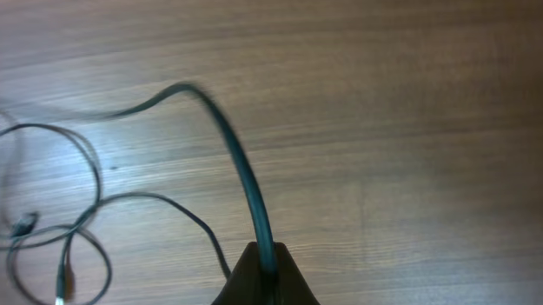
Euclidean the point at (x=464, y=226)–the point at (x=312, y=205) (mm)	173
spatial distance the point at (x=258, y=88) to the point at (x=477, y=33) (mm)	252
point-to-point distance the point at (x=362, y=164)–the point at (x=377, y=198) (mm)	42
